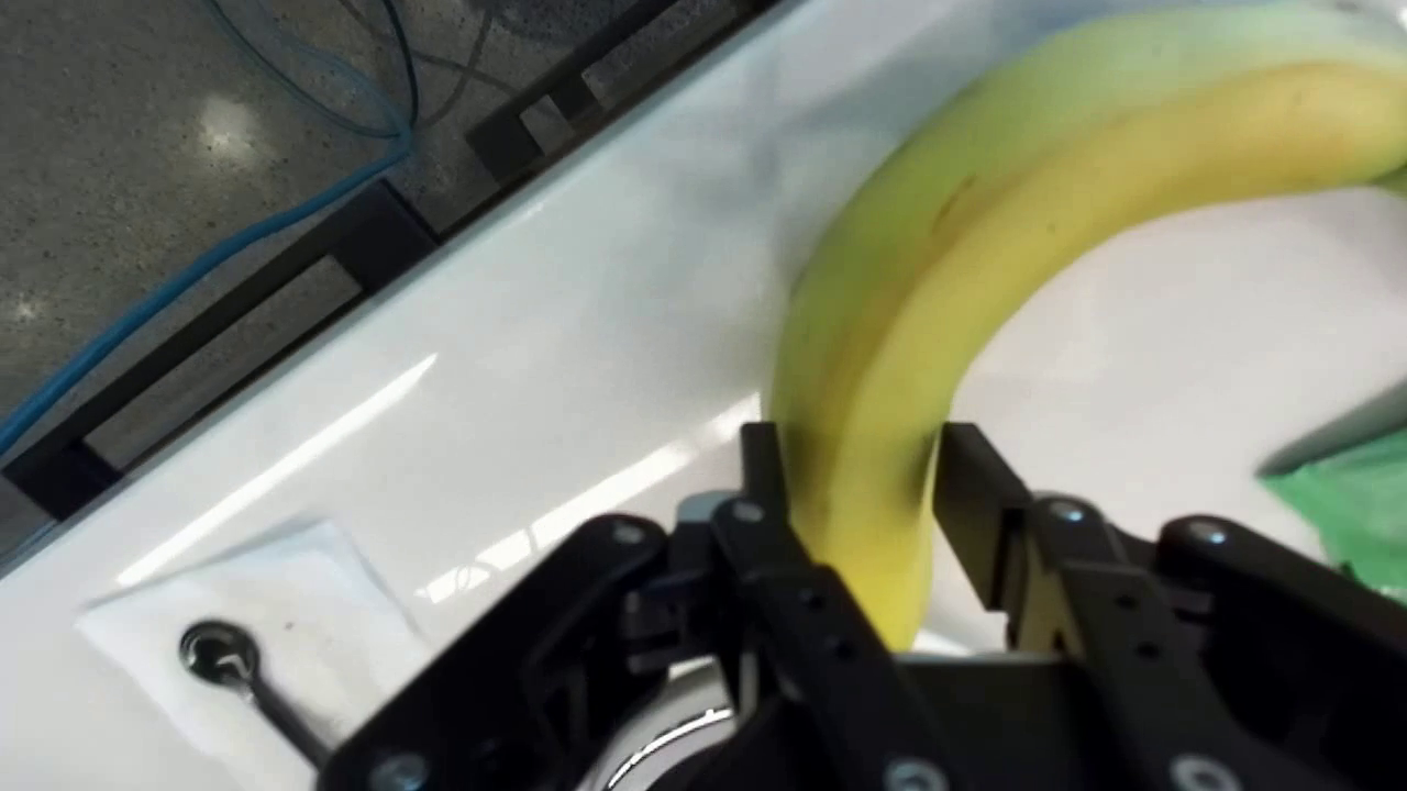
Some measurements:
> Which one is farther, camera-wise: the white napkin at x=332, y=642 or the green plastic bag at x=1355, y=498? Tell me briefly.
Looks like the white napkin.
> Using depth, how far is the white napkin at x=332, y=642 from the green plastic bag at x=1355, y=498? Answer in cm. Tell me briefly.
About 26.8 centimeters, straight-line.
